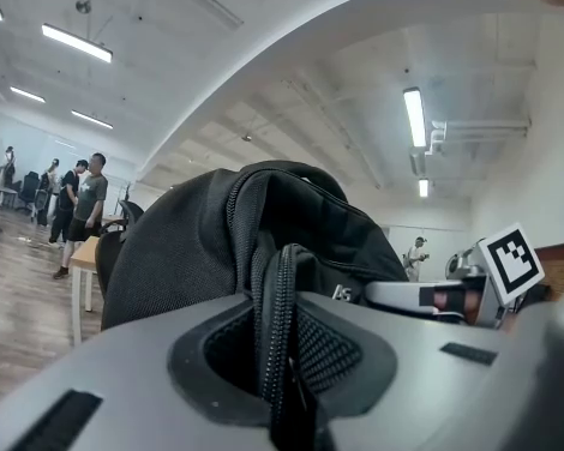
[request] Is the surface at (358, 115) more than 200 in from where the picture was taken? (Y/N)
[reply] N
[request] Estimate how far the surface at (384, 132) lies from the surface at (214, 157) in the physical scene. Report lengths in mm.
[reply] 5657 mm
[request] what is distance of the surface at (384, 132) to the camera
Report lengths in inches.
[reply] Its depth is about 125.9 in.
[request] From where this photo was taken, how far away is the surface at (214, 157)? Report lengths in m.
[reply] Somewhere near 6.237 m.
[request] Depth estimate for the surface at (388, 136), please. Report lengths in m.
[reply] Around 3.277 m.
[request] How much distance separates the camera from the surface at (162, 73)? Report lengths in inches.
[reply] Around 96.1 in.
